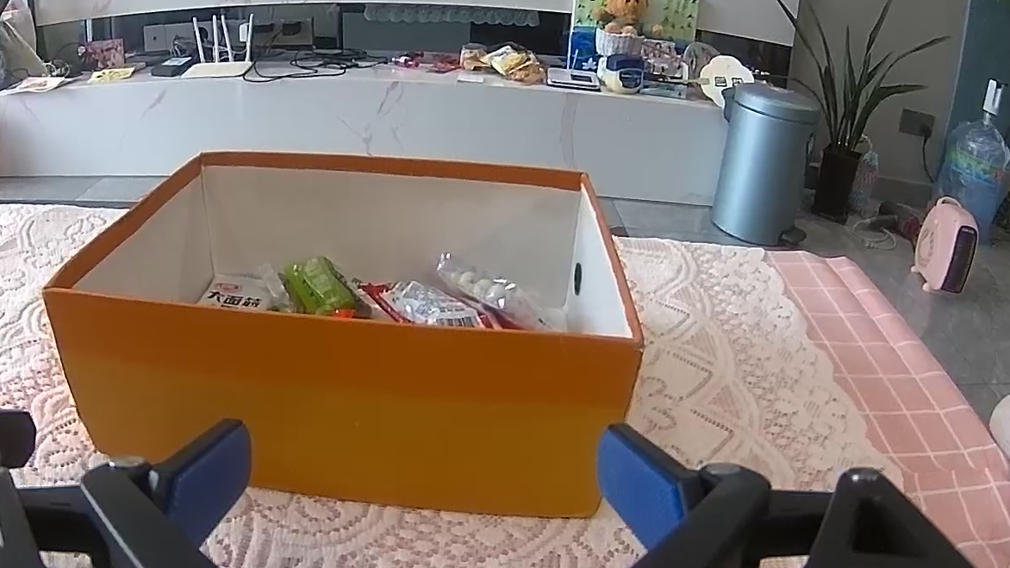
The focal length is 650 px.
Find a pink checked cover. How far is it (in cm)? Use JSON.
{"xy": [921, 419], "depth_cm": 37.4}
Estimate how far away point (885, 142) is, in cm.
185.1
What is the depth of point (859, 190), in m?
1.734
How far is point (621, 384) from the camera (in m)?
0.272
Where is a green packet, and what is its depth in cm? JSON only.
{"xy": [314, 283], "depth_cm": 44.2}
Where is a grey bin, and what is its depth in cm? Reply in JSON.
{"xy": [773, 123], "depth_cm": 142.2}
